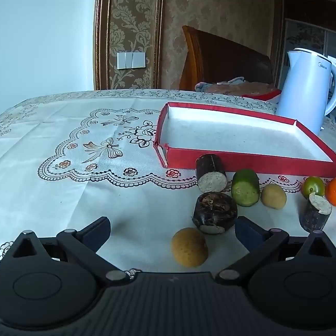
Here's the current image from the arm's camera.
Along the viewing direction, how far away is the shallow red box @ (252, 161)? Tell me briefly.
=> The camera sees the shallow red box @ (252, 161) at a depth of 0.230 m.
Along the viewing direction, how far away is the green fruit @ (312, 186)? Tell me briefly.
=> The camera sees the green fruit @ (312, 186) at a depth of 0.194 m.
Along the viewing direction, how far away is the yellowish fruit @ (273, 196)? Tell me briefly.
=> The camera sees the yellowish fruit @ (273, 196) at a depth of 0.184 m.
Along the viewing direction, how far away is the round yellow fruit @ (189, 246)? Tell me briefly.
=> The camera sees the round yellow fruit @ (189, 246) at a depth of 0.128 m.
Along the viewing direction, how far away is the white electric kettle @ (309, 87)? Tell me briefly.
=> The camera sees the white electric kettle @ (309, 87) at a depth of 0.367 m.
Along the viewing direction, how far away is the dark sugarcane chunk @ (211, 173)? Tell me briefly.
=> The camera sees the dark sugarcane chunk @ (211, 173) at a depth of 0.196 m.
